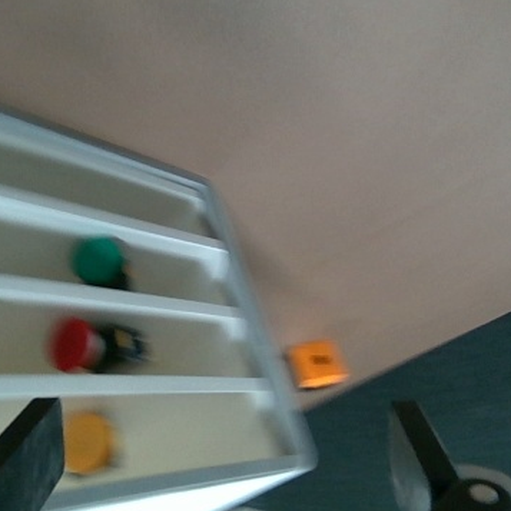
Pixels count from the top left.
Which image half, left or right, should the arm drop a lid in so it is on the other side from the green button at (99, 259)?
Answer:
right
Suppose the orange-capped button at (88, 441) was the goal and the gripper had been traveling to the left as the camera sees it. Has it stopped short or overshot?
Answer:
stopped short
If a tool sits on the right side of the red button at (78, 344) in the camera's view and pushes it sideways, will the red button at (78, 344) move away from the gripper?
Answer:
yes
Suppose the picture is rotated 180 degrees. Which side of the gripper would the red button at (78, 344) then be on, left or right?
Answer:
right
